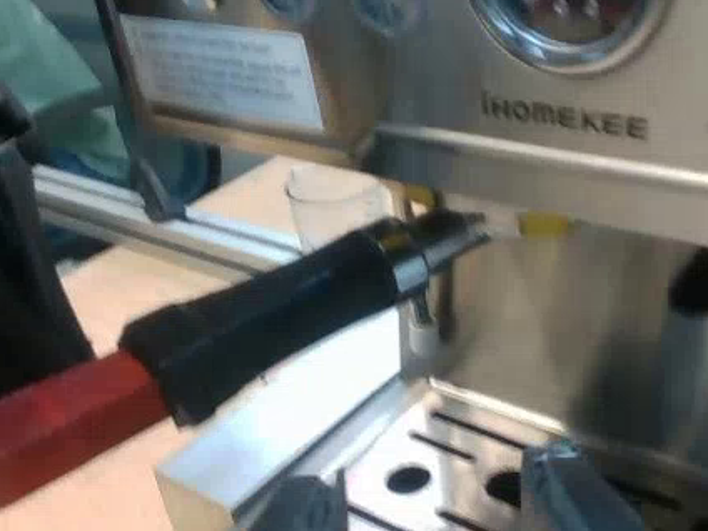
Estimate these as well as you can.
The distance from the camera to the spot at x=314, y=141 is 10.6 in.
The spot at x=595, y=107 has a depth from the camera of 8.2 in.
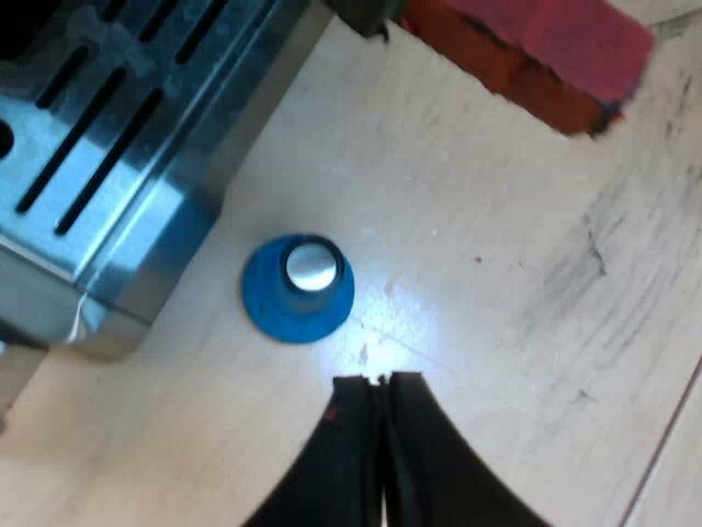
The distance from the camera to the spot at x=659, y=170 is 13.4 in.
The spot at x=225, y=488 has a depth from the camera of 11.2 in.
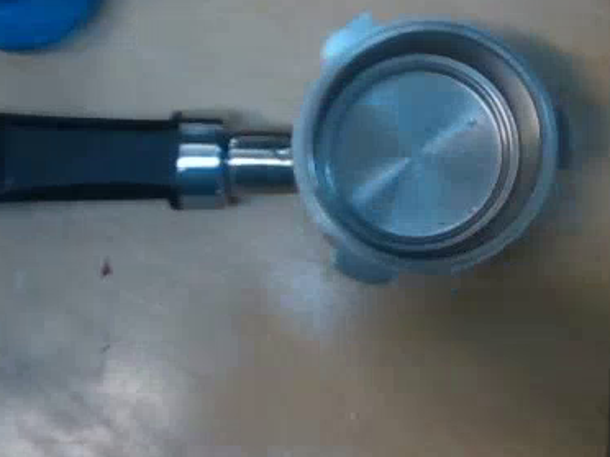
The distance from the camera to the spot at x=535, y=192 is 8.8 in.
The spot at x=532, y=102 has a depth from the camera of 9.0 in.
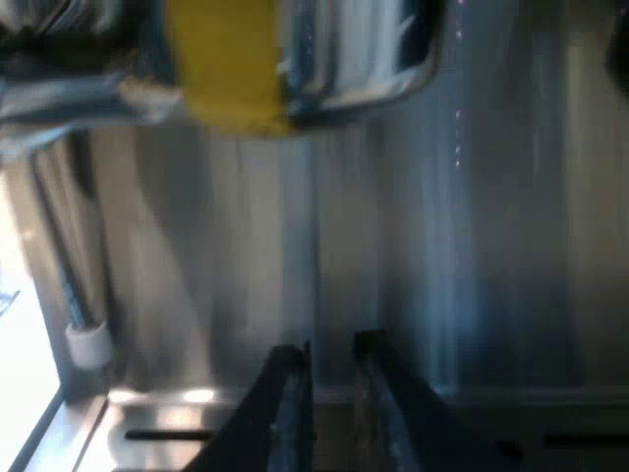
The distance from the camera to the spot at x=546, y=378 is 8.2 in.
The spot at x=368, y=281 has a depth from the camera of 7.7 in.
